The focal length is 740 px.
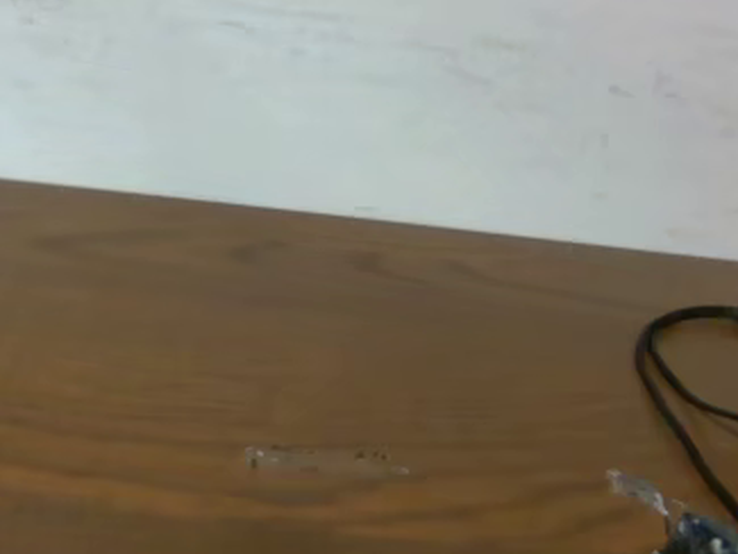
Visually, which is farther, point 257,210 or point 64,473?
point 257,210

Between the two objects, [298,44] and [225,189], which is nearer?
[298,44]

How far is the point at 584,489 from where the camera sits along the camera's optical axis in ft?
1.24

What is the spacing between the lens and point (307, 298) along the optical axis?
49.4cm

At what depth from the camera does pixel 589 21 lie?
0.58m

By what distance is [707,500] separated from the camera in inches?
15.29

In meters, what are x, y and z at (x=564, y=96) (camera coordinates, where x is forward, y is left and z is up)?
(0.601, -0.148, 0.138)

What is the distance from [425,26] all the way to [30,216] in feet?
1.06

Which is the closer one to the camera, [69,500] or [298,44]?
[69,500]

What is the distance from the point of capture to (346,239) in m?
0.59

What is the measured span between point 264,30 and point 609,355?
333mm

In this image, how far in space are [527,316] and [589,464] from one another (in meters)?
0.15

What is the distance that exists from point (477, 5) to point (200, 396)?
0.36m

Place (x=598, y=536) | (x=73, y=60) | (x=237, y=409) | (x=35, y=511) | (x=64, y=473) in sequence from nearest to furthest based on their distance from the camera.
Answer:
(x=35, y=511) < (x=64, y=473) < (x=598, y=536) < (x=237, y=409) < (x=73, y=60)

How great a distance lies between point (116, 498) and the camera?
12.09 inches

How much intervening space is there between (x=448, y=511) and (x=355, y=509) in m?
0.04

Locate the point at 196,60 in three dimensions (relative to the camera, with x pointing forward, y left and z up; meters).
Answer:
(0.550, 0.130, 0.162)

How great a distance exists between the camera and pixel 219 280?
494mm

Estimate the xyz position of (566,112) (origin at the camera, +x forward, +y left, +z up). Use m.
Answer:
(0.607, -0.151, 0.128)

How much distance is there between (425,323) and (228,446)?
0.609ft

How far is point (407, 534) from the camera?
32.6 centimetres

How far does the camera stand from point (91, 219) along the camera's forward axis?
539 mm

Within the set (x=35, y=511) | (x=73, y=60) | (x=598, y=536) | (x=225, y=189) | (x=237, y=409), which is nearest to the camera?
(x=35, y=511)
